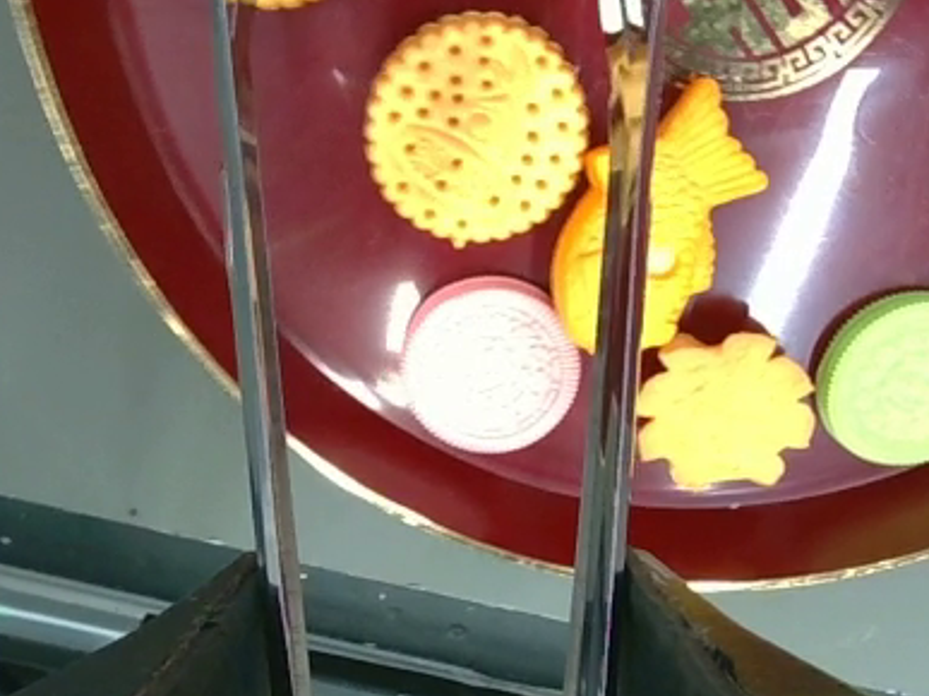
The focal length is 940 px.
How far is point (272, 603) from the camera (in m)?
0.14
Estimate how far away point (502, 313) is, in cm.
22.5
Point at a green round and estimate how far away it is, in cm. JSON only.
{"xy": [913, 370], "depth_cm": 22.6}
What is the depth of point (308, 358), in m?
0.24
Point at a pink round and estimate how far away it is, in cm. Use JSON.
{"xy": [490, 358], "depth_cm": 23.0}
